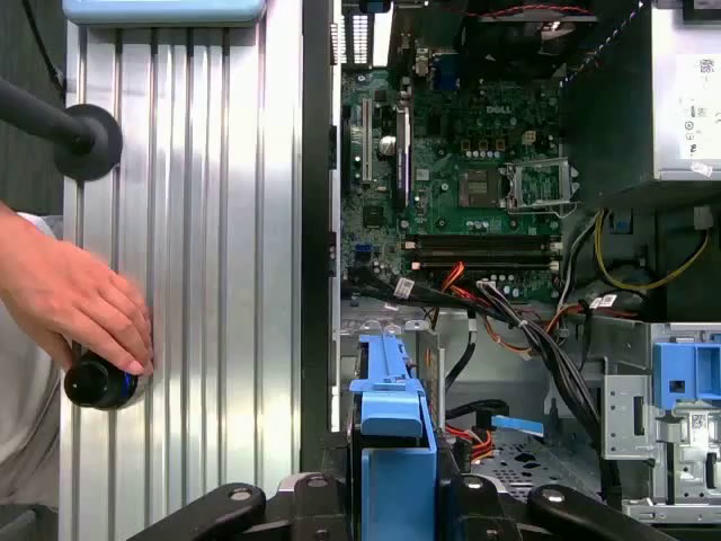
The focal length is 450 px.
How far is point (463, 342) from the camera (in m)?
0.480
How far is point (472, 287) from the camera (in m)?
0.430
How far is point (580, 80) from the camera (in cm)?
43.5
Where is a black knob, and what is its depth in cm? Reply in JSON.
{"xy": [99, 383], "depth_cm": 43.0}
